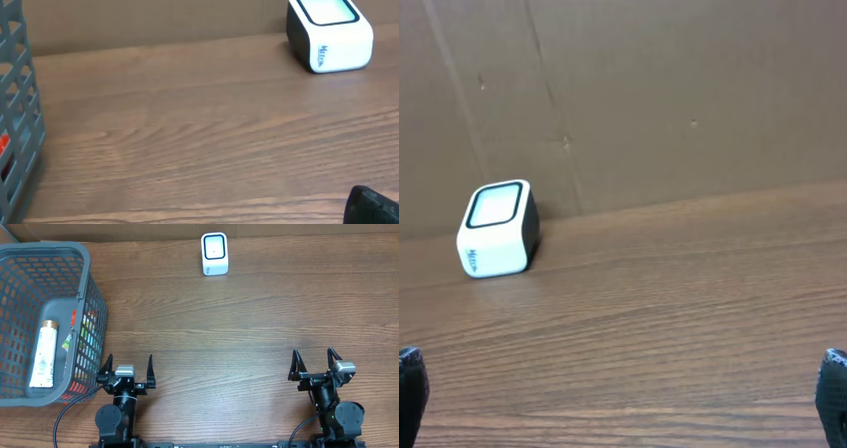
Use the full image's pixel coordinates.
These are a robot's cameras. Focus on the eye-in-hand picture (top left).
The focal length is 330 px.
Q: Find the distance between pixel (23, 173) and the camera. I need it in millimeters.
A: 284mm
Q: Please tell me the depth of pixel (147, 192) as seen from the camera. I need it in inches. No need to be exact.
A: 13in
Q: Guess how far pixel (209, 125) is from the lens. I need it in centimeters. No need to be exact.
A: 40cm
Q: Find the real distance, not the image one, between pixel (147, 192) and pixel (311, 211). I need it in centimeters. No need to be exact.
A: 15cm
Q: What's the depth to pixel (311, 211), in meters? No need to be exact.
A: 0.30m
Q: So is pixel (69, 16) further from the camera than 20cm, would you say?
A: Yes
